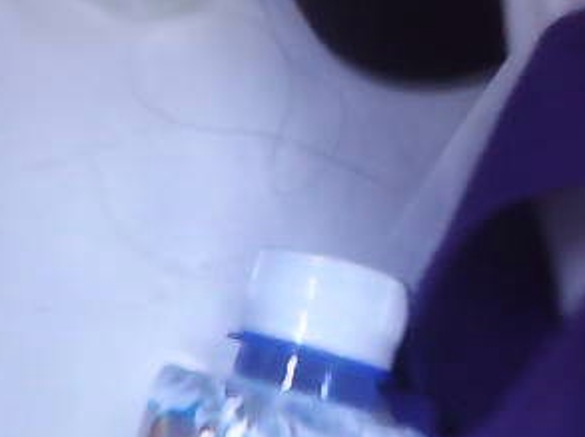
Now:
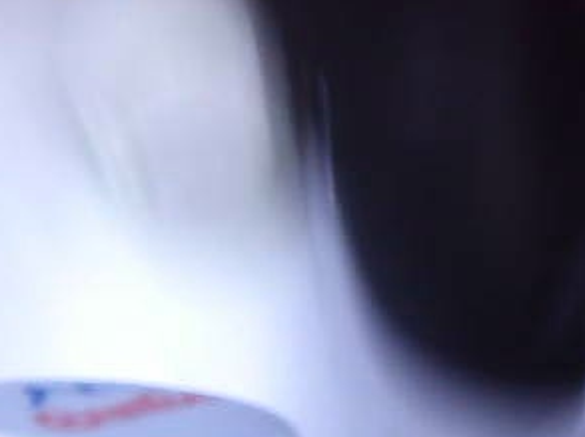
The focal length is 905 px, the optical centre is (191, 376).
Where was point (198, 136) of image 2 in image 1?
out of view
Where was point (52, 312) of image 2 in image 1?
[18, 66]
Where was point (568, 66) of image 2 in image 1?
out of view
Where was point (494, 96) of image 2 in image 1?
out of view
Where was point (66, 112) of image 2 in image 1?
out of view
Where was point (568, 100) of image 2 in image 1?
out of view
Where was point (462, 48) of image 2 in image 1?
out of view
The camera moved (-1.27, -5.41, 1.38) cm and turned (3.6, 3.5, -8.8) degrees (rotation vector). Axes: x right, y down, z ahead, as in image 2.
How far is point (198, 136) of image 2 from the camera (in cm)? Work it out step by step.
Match in image 1: out of view, so can't triangulate
Depth by eye ≈ 19.8 cm
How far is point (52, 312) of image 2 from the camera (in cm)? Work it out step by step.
Match in image 1: (18, 66)
Lens distortion: small
With the camera's turn undone = (18, 66) rotated by (-3.6, -3.5, 8.8) degrees = (9, 98)
Shift in y = 98 - 312 = -214 px
Pixels from centre = 98 - 376 = -278 px
Depth = (focal length × move down - pixels from centre × move ahead) / shift = (905 × (-5.41) - (-278) × 1.38) / (-214) = (-4896.05 - (-383.64)) / (-214) = -4512.41 / (-214) = 21.1 cm
